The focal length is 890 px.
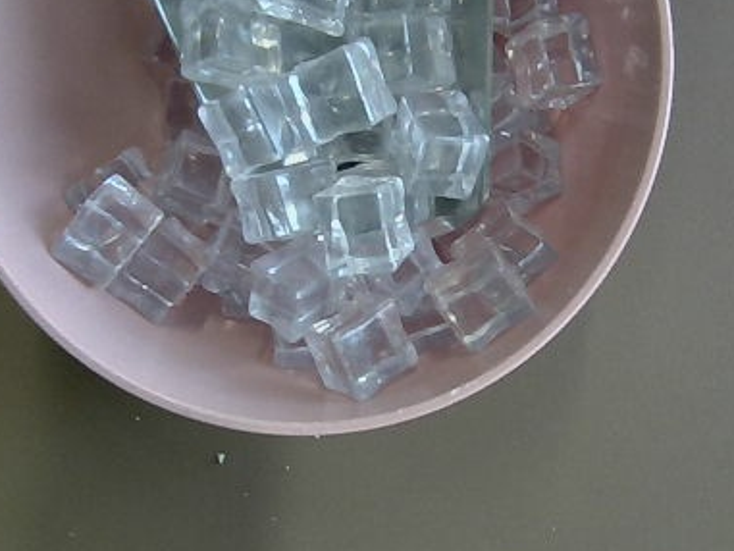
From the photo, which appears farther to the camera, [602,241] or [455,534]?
[455,534]

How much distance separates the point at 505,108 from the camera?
0.29 metres

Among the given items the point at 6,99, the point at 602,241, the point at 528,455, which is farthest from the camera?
the point at 528,455

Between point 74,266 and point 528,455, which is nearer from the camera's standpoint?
point 74,266

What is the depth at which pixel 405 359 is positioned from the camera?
266 mm

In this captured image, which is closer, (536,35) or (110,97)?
(536,35)

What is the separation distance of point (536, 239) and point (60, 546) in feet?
0.72

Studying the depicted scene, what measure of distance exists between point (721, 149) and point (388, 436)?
0.548ft

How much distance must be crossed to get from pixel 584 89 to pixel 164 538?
22.7 centimetres

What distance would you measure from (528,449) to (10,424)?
199mm

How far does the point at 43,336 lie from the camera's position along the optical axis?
1.139ft

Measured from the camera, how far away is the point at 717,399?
333mm

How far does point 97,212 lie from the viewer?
0.905 ft

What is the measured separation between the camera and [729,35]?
1.087ft

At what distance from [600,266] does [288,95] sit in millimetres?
98

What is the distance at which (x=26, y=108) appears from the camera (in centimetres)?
28.1

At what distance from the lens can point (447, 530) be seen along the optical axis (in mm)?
340

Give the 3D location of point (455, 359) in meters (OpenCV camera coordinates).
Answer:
(0.027, 0.025, 0.265)

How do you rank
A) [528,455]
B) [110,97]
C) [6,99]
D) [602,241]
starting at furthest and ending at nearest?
[528,455] → [110,97] → [6,99] → [602,241]

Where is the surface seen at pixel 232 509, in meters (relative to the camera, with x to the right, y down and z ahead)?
(-0.052, 0.090, 0.344)

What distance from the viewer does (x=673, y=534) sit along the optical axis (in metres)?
0.34

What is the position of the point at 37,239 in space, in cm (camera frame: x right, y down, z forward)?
(-9.8, -1.1, 27.0)

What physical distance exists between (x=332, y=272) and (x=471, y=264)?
4.2 cm
